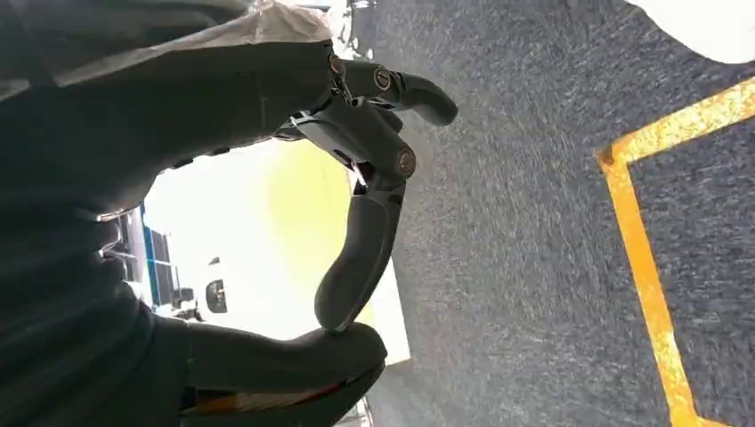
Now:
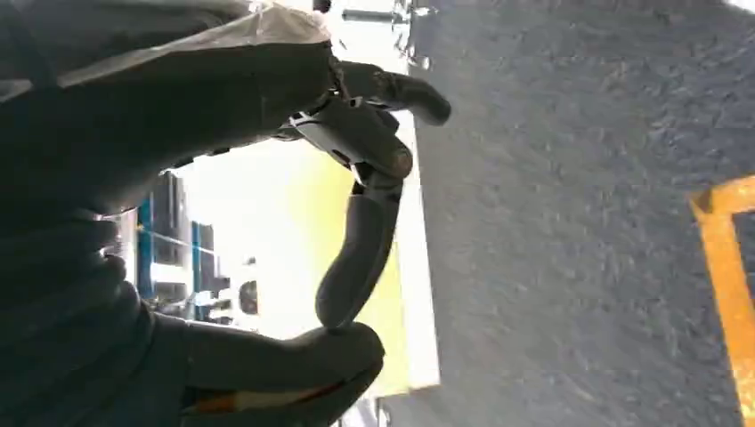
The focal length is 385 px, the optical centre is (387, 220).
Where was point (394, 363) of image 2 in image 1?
hidden
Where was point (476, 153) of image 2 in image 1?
[423, 135]
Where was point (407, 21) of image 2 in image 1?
[348, 14]
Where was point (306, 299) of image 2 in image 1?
[274, 293]
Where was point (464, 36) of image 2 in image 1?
[403, 25]
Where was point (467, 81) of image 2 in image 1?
[409, 68]
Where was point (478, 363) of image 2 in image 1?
[443, 331]
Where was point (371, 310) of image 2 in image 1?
hidden
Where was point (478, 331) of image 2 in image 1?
[440, 301]
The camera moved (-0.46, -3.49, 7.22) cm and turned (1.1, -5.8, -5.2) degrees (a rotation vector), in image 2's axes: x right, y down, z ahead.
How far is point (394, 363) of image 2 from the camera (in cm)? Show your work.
Match in image 1: hidden, so can't triangulate
Depth: about 191.4 cm
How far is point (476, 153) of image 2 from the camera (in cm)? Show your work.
Match in image 1: (423, 135)
Lens distortion: small
Corrected for the turn = (423, 135) rotated by (-1.1, 5.8, 5.2) degrees = (470, 147)
Shift in x = 470 - 476 = -6 px, too small to triangulate
Depth: about 127.4 cm
